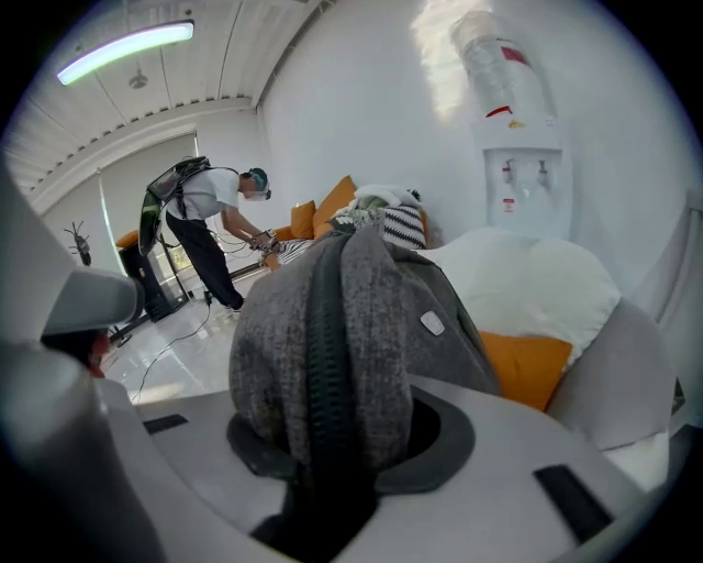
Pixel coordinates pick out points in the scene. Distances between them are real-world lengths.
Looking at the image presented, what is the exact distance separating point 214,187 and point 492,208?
1437 mm

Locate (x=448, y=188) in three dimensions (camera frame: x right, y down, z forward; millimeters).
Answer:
(497, -510, 708)

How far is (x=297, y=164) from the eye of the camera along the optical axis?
159.0 centimetres

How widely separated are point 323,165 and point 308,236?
0.690m

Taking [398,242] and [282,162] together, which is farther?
[282,162]

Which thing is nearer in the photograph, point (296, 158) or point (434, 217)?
point (434, 217)

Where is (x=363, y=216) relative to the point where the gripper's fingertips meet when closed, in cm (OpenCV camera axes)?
(4.8, -31.3, 46.5)

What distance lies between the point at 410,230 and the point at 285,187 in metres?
2.108

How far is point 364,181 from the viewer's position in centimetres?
108.5

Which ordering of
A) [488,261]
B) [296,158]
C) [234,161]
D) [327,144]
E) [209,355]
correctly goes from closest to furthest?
[488,261] < [209,355] < [327,144] < [296,158] < [234,161]

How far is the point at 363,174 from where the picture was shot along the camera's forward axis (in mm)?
1058

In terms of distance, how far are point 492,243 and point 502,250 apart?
31 mm

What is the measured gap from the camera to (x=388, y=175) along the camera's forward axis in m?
0.928

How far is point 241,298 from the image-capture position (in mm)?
1132

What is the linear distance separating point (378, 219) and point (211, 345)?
4.126 feet

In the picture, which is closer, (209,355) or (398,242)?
(398,242)

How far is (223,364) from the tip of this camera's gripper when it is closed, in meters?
1.002

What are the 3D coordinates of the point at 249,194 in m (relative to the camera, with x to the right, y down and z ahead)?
(-0.806, -0.746, 1.098)

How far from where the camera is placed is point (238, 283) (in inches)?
77.64

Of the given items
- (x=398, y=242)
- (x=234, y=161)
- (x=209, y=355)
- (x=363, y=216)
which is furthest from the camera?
(x=234, y=161)

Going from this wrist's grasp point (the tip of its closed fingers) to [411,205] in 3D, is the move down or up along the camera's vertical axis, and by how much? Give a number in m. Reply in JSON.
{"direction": "up", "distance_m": 0.463}

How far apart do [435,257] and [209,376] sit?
3.816 ft

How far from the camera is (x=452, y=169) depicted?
2.134 feet

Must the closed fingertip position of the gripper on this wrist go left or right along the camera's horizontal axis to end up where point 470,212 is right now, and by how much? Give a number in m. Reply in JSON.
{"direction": "right", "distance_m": 0.595}

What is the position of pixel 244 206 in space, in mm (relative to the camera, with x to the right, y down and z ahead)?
(-1577, -1206, 2059)

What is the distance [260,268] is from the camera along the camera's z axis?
2393 millimetres

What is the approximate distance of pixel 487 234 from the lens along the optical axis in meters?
0.355
